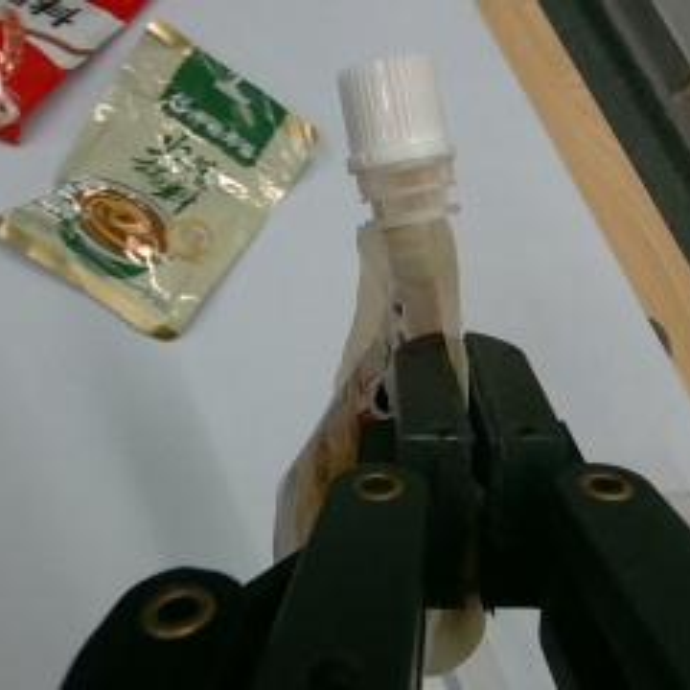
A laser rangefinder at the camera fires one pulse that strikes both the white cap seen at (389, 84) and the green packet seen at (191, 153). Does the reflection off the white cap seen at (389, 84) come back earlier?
yes
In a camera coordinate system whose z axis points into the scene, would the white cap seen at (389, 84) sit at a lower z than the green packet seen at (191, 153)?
yes
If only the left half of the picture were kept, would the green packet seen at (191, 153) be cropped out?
no
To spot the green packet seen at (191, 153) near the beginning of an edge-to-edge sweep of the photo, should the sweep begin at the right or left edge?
left
